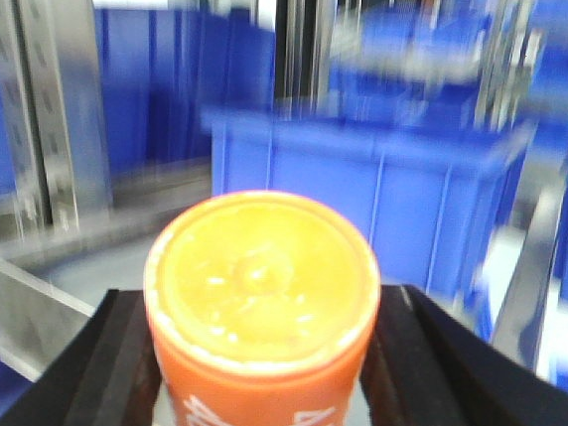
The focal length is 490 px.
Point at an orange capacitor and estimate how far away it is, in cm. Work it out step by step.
Position in the image: (263, 282)
Edges: (146, 316), (376, 316)
Size in the image = 376 - 146 = 230 px
True size ≈ 4.2 cm
Depth = focal length × true size / size in the image = 490 × 4.2 / 230 = 8.9 cm
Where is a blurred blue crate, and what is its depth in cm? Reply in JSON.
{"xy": [373, 193], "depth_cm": 53.2}
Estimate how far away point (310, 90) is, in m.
1.05
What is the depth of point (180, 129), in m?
0.97
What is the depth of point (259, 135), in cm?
57.8
